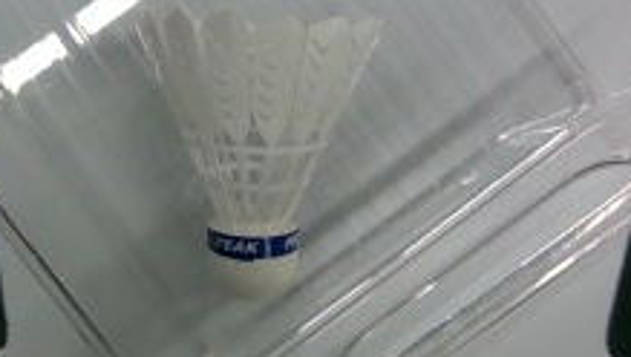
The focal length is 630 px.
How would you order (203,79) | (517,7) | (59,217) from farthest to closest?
(517,7), (59,217), (203,79)

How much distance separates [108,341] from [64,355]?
0.014m

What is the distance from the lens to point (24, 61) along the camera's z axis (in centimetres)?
18.8

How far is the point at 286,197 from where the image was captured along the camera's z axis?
16.5cm

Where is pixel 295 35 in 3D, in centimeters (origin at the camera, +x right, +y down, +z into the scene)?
(-0.6, -3.5, 15.8)

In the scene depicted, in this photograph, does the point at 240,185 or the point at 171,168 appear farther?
the point at 171,168

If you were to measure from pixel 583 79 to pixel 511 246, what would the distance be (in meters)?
0.059

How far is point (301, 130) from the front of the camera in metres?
0.162

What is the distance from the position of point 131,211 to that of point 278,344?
0.062 m

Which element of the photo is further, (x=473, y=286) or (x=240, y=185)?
(x=473, y=286)

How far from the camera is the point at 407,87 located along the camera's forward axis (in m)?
0.205

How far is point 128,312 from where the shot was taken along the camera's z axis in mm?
189

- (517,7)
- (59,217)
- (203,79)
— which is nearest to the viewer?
(203,79)

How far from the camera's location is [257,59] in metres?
0.157

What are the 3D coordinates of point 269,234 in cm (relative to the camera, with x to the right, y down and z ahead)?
(-1.3, 1.5, 16.4)

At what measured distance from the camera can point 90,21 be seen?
0.191m

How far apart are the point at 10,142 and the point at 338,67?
0.343 ft

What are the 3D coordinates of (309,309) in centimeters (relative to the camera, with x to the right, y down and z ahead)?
(-0.2, 4.2, 19.7)

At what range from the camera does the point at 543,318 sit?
209 mm

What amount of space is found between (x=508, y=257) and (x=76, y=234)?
0.138 meters

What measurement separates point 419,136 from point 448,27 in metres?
0.036

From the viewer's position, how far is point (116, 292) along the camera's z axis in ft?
0.620

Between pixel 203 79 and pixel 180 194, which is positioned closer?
pixel 203 79
